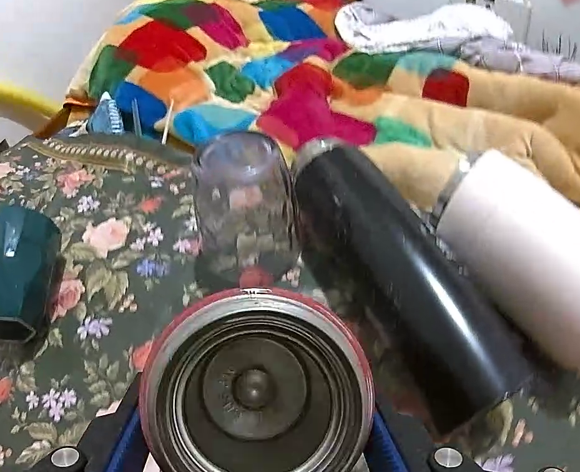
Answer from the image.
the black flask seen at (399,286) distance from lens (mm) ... 193
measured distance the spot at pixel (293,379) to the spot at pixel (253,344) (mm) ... 14
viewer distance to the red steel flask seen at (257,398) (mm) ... 93
